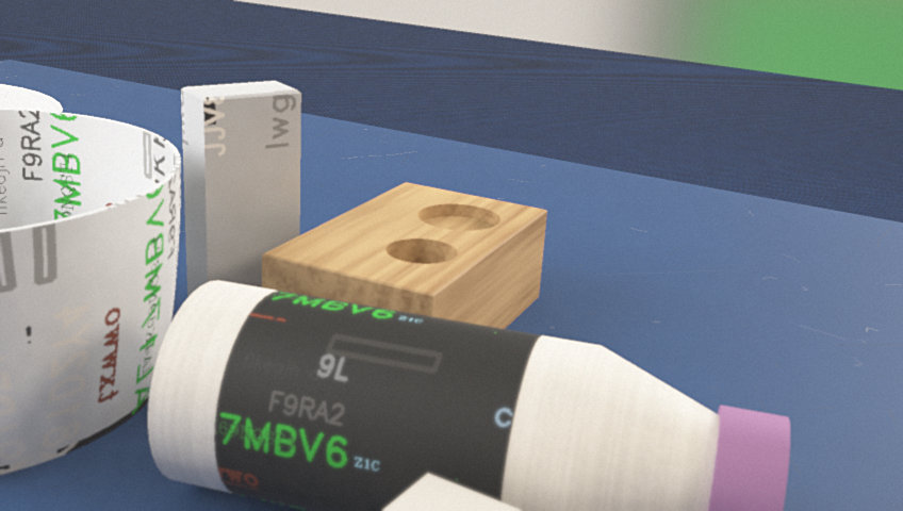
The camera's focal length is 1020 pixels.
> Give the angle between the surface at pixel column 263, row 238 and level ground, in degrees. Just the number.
90
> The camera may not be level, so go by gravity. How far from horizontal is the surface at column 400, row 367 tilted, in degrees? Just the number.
33
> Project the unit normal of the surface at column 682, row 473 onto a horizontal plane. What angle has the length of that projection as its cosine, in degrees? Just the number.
29
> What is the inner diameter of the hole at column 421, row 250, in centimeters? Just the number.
2.1
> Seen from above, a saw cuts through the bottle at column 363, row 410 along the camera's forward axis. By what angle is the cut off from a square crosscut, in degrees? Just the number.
16
